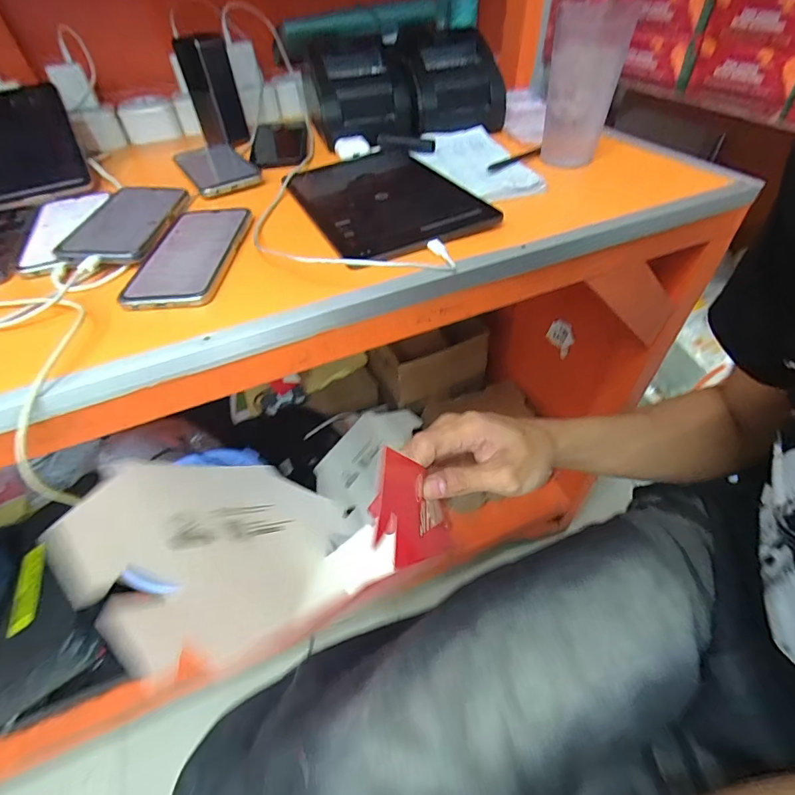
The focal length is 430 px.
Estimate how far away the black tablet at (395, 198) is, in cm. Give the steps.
Edges: (289, 186), (502, 218)
Physical span: about 24.2 cm
Span in the image = sqrt((502 - 289)^2 + (218 - 186)^2) = 215 px
Distance from the camera = focal length * physical span / span in the image = 430 * 24.2 / 215 = 48.4 cm
